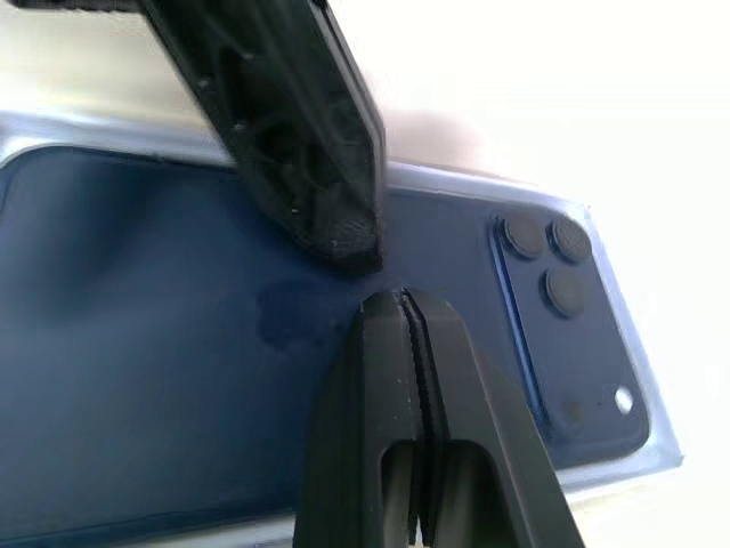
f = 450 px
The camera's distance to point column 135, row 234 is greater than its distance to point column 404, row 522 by 29 millimeters.
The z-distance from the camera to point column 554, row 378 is 113 millimeters.
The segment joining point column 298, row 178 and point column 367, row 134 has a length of 16 millimeters.
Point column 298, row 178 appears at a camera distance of 88 millimeters.
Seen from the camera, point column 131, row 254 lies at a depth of 88 millimeters.
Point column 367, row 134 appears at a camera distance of 83 millimeters.
